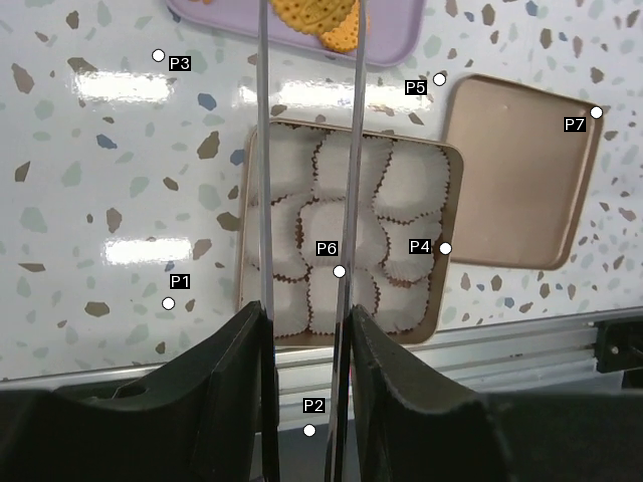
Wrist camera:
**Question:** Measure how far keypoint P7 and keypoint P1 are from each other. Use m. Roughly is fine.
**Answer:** 0.48

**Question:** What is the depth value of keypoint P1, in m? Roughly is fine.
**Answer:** 0.35

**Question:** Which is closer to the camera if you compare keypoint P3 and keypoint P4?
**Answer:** keypoint P3

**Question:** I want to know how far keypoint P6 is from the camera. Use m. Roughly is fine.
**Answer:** 0.36

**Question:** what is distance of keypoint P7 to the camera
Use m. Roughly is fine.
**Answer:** 0.42

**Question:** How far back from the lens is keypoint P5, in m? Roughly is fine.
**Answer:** 0.37

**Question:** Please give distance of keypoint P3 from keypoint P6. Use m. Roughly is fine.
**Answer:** 0.23

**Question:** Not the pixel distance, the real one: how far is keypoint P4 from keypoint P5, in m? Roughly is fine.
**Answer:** 0.16

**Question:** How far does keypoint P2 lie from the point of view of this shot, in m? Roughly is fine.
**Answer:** 0.41

